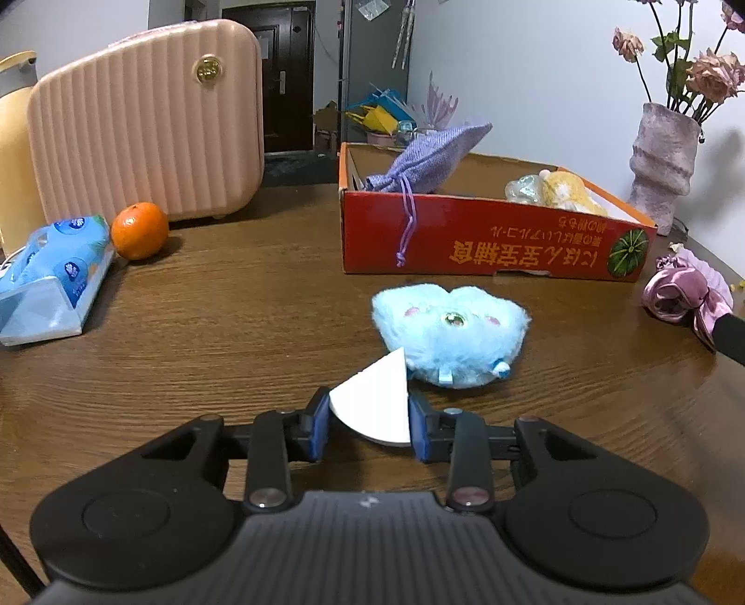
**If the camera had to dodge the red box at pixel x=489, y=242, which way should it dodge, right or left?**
left

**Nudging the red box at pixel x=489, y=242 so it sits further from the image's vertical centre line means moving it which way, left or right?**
right

